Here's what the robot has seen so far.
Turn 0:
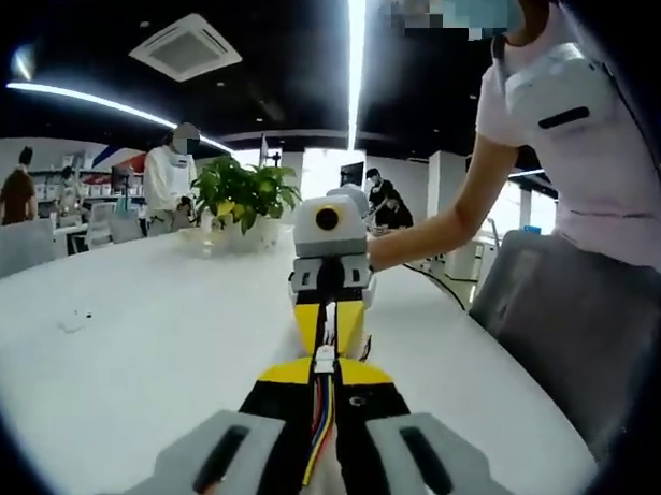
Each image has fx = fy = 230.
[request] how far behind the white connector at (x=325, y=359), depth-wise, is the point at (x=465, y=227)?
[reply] 0.24 metres
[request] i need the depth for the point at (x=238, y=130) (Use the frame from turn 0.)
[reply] 4.56 metres
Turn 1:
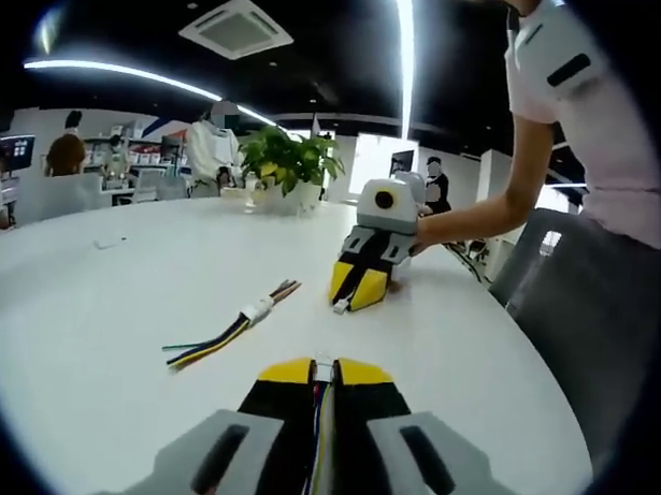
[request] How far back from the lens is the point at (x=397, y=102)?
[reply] 3.61 metres
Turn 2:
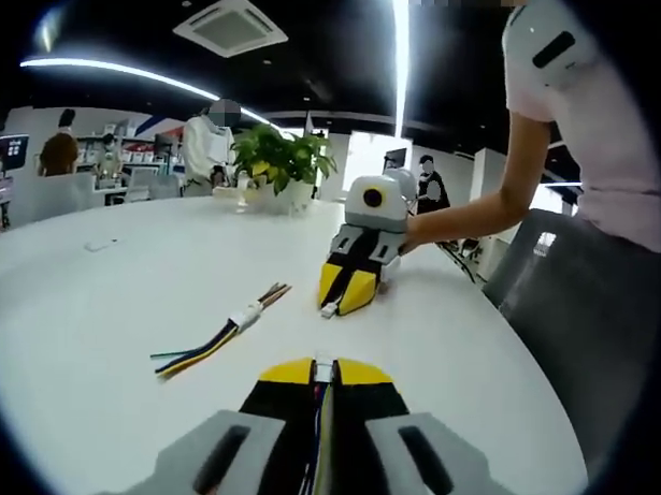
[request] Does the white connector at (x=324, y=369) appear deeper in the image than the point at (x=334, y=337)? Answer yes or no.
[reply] no
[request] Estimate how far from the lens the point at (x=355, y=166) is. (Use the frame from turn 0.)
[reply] 3.18 metres
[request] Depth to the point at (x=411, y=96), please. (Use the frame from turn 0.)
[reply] 2.89 metres
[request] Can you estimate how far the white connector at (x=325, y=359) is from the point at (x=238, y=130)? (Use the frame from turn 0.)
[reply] 5.72 metres
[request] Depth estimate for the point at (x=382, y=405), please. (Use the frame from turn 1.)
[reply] 0.06 metres
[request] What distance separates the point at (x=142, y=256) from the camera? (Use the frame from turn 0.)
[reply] 0.54 metres
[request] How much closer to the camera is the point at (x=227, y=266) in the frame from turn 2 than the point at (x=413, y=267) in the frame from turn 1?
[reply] 0.11 metres
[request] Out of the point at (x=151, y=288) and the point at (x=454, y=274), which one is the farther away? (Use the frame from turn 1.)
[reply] the point at (x=454, y=274)
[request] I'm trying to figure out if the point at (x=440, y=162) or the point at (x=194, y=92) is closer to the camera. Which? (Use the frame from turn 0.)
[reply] the point at (x=194, y=92)
